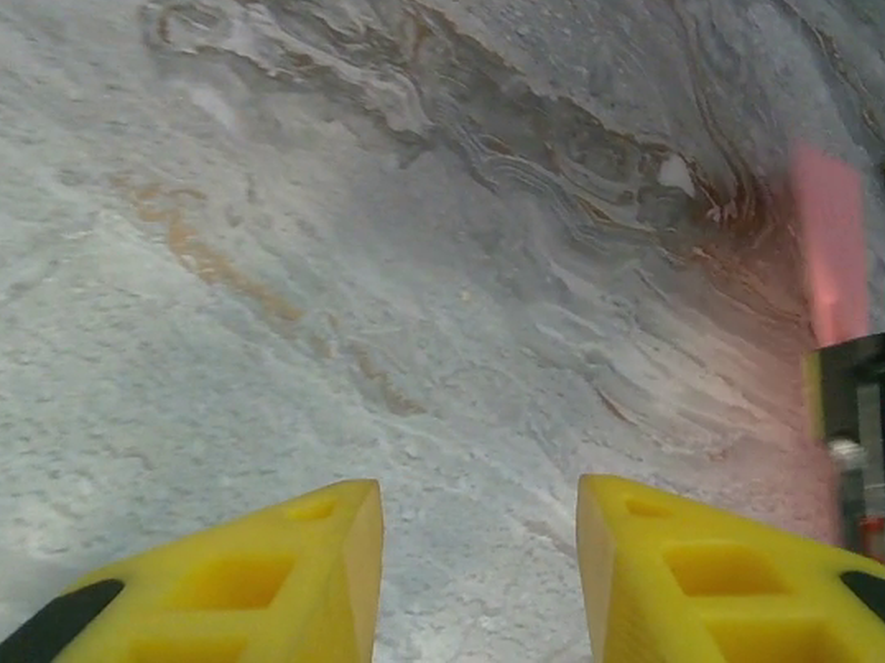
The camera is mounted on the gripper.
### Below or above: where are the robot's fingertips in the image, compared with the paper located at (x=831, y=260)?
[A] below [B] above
A

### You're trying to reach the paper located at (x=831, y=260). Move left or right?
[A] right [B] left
A

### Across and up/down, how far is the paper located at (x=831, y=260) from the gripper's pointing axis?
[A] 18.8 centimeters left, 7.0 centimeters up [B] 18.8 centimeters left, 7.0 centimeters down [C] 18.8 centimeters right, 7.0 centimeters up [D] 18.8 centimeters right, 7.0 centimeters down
D

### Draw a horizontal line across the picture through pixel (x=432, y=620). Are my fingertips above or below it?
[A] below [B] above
B

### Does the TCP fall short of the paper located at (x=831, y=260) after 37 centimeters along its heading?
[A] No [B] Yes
A

